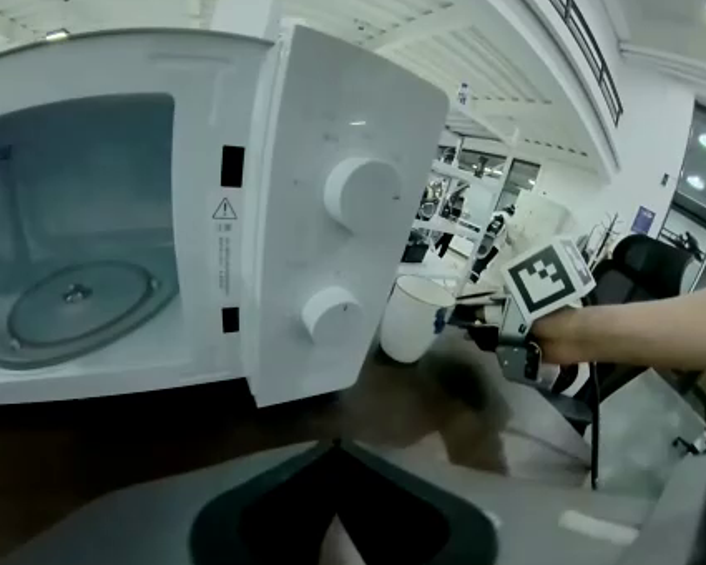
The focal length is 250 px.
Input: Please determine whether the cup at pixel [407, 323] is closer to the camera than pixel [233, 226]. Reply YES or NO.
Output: NO
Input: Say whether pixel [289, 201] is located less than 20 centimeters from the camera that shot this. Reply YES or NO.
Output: YES
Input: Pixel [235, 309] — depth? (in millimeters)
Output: 161 millimeters.
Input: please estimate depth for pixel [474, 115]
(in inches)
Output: Approximately 58.7 inches.
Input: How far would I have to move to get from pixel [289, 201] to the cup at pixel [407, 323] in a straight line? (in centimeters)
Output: roughly 20.7 centimeters
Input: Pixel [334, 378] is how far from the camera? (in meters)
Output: Close to 0.197 meters.
